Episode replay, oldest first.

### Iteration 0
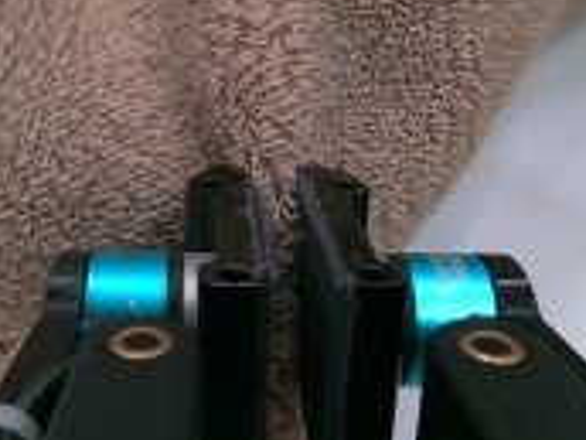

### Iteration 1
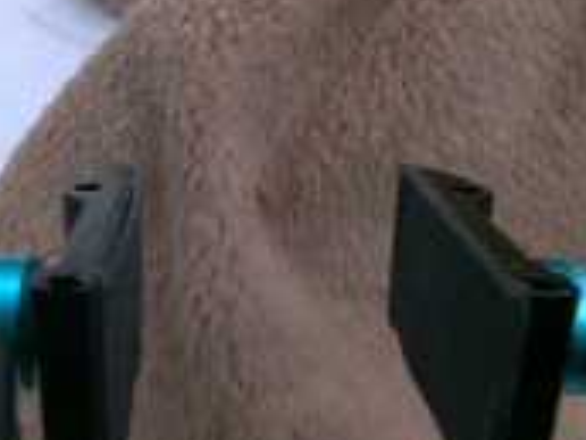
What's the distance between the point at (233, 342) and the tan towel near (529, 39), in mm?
77

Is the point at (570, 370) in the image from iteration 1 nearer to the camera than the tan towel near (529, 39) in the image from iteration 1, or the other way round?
point at (570, 370) in the image from iteration 1

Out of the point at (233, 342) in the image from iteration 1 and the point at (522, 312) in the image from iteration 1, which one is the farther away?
point at (233, 342) in the image from iteration 1

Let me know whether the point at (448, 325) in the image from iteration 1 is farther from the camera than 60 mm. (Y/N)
Y

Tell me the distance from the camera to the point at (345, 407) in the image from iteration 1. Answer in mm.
126

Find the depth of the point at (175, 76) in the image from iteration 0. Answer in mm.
105

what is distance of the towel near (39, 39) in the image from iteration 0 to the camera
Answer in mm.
101

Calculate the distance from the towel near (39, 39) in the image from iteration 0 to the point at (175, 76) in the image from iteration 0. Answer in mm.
20

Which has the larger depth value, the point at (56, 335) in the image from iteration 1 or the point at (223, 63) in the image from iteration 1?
point at (223, 63) in the image from iteration 1

